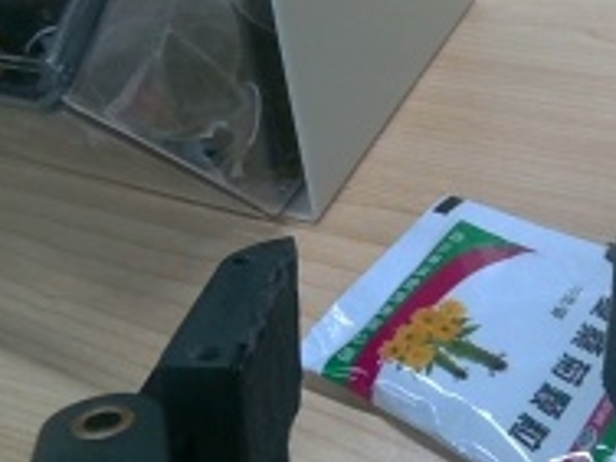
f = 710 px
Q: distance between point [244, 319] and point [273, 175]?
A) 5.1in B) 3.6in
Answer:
A)
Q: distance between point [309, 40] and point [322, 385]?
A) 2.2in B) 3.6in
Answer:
B)
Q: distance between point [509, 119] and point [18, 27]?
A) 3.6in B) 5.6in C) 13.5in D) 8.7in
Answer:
B)
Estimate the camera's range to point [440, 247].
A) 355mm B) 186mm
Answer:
B)
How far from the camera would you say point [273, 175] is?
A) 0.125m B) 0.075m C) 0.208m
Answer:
C)
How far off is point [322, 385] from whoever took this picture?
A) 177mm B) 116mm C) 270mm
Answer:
A)
